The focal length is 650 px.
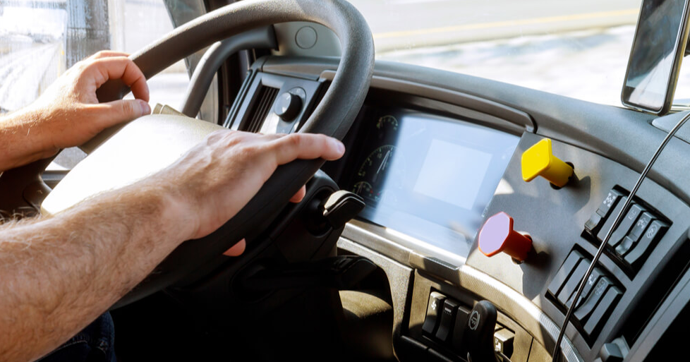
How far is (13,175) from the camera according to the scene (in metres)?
0.99

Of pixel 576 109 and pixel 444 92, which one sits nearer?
pixel 576 109

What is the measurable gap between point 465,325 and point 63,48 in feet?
3.80

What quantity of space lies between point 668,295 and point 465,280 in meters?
0.37

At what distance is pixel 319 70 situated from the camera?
148 cm

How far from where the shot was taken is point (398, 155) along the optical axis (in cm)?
137

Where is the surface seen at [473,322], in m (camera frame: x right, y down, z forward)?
(0.18, 0.20, 0.91)

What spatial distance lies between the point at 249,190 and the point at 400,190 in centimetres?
71

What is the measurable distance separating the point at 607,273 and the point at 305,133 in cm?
42

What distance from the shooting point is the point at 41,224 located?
58cm

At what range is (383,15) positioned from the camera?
1.74 meters

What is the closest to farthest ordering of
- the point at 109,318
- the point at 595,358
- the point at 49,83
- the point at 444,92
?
the point at 595,358
the point at 109,318
the point at 444,92
the point at 49,83

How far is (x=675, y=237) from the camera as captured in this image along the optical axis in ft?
2.44

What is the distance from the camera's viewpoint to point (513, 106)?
3.61 ft

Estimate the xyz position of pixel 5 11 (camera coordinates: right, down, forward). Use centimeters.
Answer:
(-75, -38, 143)

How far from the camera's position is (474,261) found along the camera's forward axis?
3.49 feet

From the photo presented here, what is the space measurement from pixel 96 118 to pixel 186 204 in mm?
401

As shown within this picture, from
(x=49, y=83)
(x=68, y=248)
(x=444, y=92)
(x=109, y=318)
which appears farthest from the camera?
(x=49, y=83)

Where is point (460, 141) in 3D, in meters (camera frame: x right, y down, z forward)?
(0.22, -0.08, 1.25)

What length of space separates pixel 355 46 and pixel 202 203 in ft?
0.92

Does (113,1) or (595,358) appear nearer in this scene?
(595,358)

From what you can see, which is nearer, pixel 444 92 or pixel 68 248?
pixel 68 248

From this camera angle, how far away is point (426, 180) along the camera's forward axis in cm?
129
